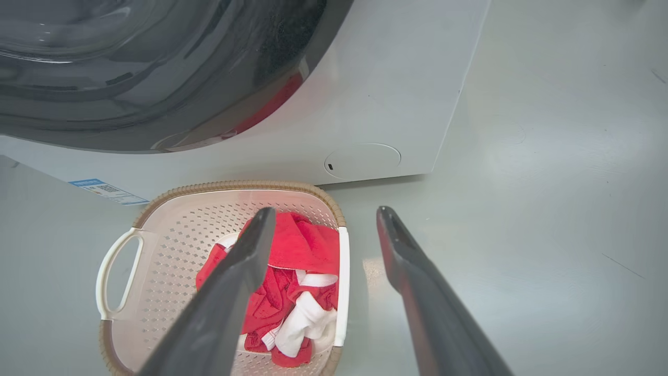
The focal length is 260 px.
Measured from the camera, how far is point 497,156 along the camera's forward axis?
0.42 m

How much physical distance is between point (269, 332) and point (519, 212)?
391mm

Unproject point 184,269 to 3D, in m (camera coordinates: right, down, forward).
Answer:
(-0.211, 0.084, 0.357)

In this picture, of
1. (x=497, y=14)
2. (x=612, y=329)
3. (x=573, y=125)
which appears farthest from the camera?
(x=497, y=14)

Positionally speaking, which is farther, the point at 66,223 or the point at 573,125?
the point at 66,223

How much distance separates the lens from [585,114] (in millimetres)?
406

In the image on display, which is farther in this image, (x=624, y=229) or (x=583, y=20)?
(x=583, y=20)

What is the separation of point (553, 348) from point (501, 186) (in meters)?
0.23

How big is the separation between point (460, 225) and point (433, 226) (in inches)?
1.51

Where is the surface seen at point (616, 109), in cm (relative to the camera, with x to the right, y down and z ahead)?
(45.4, -16.1, 39.6)

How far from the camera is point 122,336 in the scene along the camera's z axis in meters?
0.28

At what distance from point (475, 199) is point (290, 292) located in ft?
1.02

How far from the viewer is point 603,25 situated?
46.2 centimetres

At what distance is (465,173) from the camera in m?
0.42

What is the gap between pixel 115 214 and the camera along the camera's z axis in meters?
0.54

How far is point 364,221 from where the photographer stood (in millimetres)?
436

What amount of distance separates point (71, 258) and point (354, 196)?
624 mm

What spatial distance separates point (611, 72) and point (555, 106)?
0.12 meters

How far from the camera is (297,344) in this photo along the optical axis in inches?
11.85

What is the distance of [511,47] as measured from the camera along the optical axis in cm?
49.2

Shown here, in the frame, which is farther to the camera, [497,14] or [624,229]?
[497,14]

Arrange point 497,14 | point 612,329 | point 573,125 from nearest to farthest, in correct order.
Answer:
point 612,329 → point 573,125 → point 497,14

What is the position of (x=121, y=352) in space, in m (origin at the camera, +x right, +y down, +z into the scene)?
(-0.228, 0.154, 0.266)
